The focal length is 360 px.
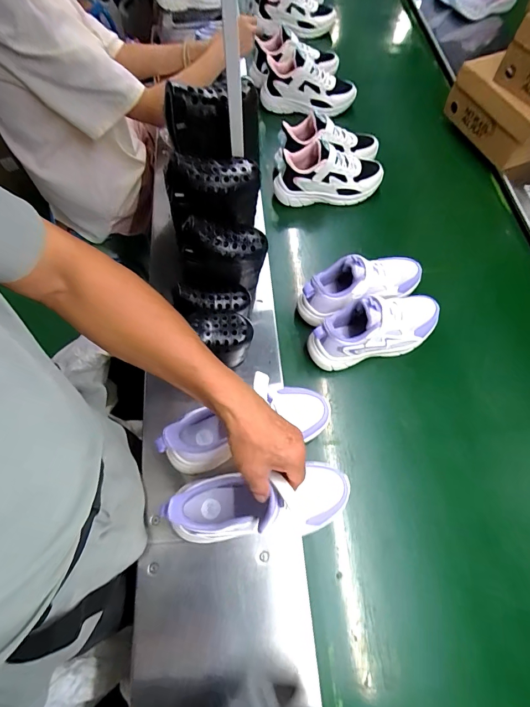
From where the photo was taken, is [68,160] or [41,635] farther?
[68,160]

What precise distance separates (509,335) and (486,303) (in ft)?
0.268

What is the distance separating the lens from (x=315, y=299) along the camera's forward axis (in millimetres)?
652

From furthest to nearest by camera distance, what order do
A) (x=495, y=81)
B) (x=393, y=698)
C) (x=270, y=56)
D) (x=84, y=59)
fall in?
(x=270, y=56) > (x=495, y=81) > (x=84, y=59) > (x=393, y=698)

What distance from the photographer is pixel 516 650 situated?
0.490 meters

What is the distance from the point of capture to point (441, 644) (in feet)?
1.611

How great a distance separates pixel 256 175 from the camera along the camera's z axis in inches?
22.82

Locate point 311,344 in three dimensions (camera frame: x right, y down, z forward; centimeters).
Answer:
(8.3, -1.6, 64.1)

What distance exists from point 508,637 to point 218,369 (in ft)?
1.793

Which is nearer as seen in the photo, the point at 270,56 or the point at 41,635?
the point at 41,635

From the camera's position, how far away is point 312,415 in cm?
55.1

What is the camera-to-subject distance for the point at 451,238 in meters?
0.819

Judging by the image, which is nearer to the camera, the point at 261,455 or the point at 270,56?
the point at 261,455

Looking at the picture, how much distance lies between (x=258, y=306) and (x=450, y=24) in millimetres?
1174

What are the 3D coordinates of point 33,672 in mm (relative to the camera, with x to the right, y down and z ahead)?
(-247, 340, 387)

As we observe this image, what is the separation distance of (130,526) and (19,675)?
0.163 metres

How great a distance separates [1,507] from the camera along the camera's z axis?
244mm

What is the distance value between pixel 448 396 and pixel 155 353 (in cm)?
51.5

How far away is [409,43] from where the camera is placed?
1.223 meters

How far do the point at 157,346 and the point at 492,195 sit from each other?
2.826 ft

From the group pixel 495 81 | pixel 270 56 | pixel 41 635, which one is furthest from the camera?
pixel 270 56

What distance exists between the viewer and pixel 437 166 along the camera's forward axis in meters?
0.891

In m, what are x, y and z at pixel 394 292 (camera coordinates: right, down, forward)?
(0.244, -0.114, 0.682)
